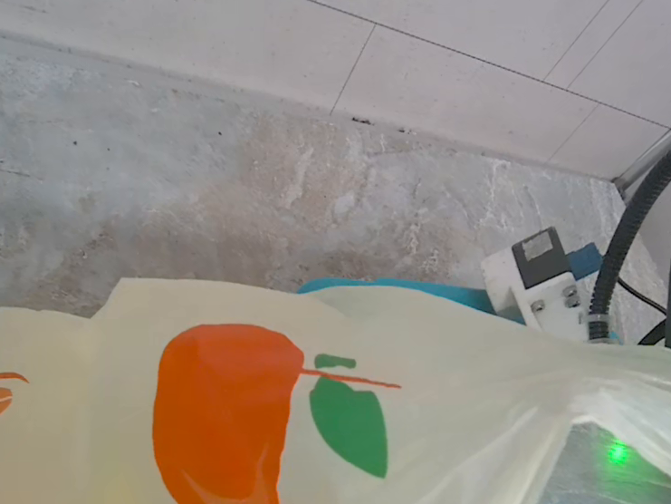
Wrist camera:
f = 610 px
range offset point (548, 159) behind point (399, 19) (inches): 7.8
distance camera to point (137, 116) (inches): 18.2
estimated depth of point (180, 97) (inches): 19.4
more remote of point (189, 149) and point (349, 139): point (349, 139)
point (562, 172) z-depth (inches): 30.9
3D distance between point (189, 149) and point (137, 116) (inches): 1.6
